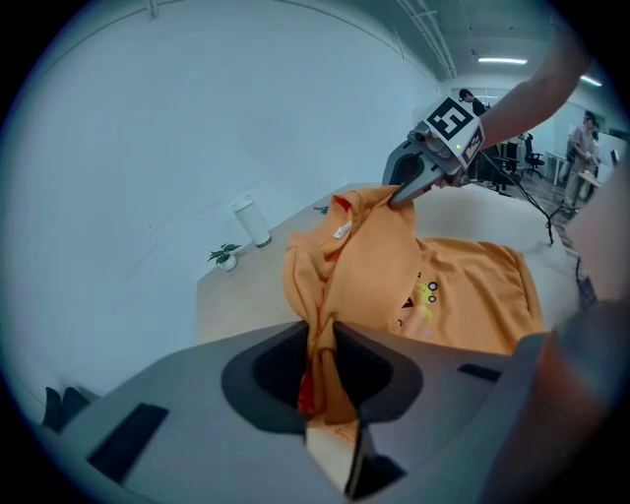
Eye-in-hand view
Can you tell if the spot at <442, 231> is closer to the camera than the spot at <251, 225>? Yes
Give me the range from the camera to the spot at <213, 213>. Somewhere near 49.8cm.
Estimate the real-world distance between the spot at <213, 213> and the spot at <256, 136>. I'd say 36.1cm.
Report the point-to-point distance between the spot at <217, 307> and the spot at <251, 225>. About 29.3cm.
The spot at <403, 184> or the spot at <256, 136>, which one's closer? The closer one is the spot at <403, 184>.
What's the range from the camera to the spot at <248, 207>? 46.8cm, roughly.
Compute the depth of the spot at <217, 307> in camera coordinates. The camera is 35.7cm from the spot at <217, 307>.
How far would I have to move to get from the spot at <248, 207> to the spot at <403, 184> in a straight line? approx 45.5cm
